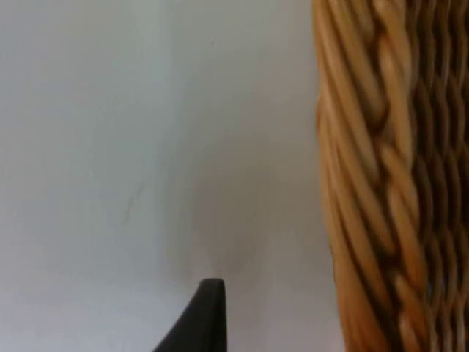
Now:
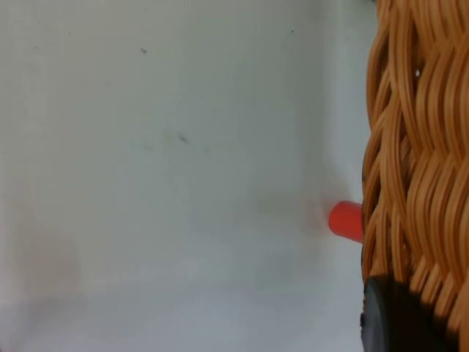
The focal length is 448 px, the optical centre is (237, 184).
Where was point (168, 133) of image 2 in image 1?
out of view
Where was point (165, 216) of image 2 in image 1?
out of view
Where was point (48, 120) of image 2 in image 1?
out of view
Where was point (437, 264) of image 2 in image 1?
moved
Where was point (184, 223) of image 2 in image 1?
out of view
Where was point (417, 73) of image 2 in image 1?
moved
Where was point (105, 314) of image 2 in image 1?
out of view
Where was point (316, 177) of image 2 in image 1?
out of view
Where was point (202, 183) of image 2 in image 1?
out of view
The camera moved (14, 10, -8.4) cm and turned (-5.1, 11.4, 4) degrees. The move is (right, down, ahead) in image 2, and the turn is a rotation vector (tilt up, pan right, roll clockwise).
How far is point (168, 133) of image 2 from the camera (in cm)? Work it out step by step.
Same point in image 1: out of view, so can't triangulate
Depth by eye: about 29.4 cm
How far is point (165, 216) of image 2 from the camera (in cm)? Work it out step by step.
Same point in image 1: out of view, so can't triangulate
Depth by eye: about 29.9 cm
